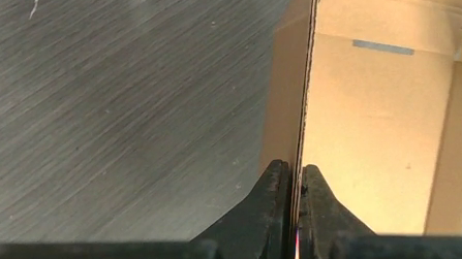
**are your jaws right of the cardboard box located at (380, 87)?**
No.

**Given the location of the cardboard box located at (380, 87), what camera-frame translation (left/right, up/down, forward/back) would bring the small white scratch located at (37, 6) to it? (Unit: inches) Count right and up and forward as positive.**
8.0, -1.7, 1.8

